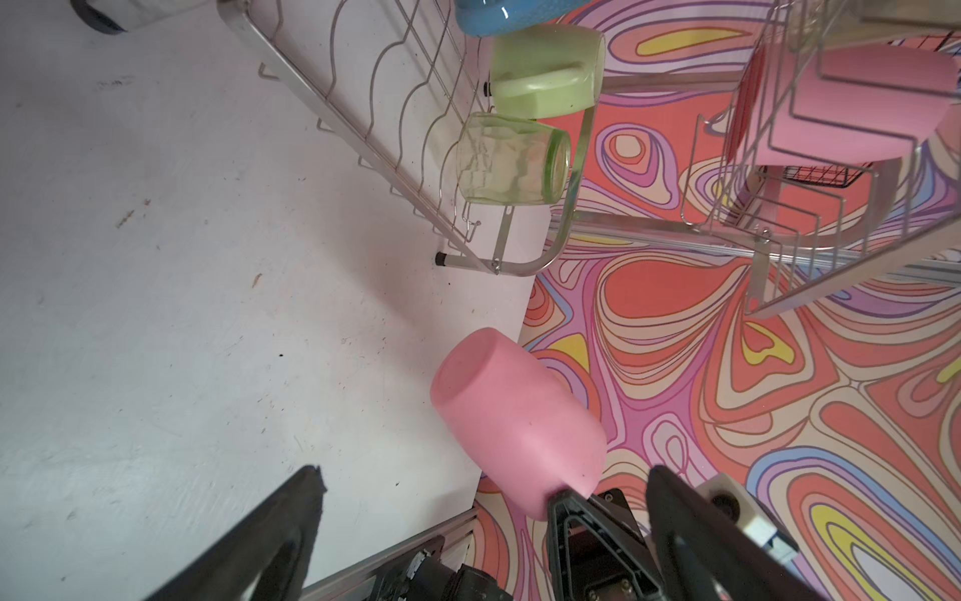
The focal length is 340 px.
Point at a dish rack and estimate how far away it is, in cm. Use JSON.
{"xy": [425, 61], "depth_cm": 33.2}
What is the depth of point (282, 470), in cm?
26.3
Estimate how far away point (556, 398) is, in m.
0.206
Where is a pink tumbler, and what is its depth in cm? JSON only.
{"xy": [522, 426], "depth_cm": 19.3}
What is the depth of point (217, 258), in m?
0.195
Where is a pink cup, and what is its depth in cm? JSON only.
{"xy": [872, 107], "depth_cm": 21.3}
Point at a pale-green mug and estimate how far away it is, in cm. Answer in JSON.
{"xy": [548, 59], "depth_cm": 31.5}
